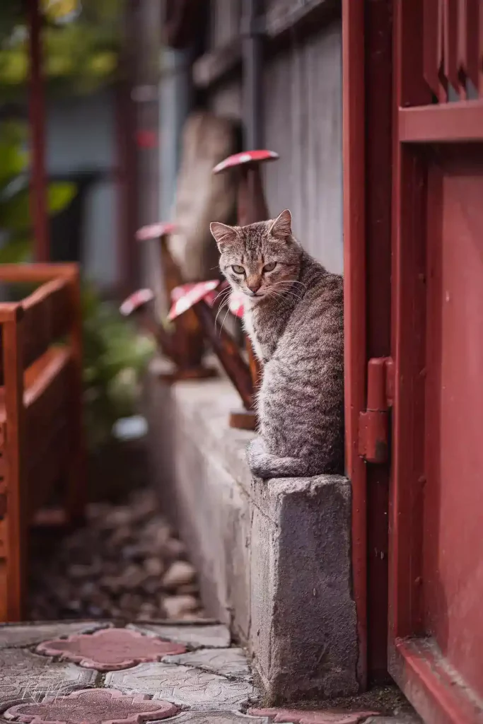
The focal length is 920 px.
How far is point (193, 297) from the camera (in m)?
3.10
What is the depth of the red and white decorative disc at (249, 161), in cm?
302.0
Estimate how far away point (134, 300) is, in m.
4.36
